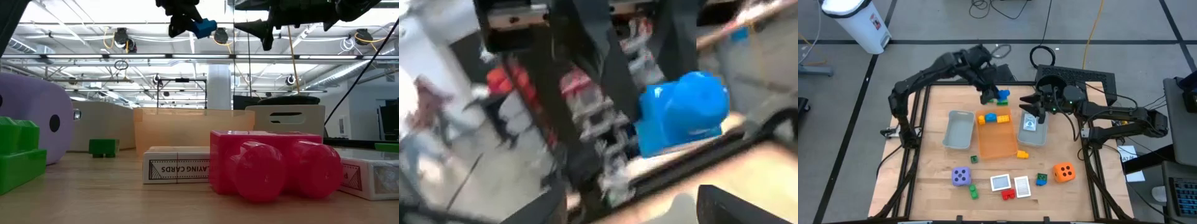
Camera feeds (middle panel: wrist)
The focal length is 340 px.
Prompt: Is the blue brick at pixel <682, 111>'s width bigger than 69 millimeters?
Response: no

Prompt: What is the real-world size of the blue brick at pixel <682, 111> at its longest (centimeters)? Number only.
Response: 5.2

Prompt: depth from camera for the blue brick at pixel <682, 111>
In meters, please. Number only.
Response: 0.154

